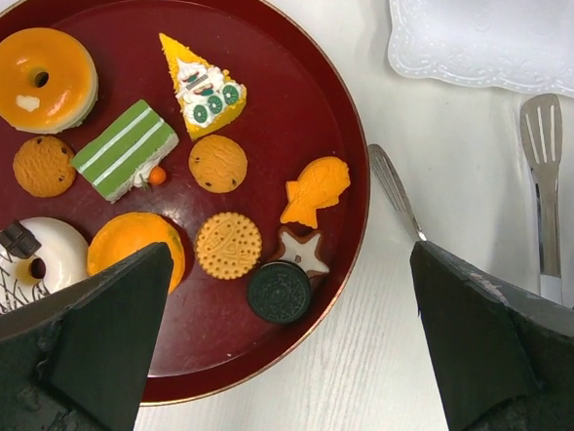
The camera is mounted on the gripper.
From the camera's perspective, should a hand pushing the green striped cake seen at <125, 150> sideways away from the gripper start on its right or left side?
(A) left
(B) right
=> (B)
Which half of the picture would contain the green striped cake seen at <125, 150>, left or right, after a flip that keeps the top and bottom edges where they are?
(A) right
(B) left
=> (A)
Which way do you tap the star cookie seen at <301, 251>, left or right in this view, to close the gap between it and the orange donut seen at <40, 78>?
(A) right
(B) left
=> (B)
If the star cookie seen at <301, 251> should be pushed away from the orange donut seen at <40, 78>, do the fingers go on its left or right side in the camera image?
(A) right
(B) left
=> (B)
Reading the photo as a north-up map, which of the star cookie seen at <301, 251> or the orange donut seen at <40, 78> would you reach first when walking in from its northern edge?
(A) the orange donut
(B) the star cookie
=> (A)
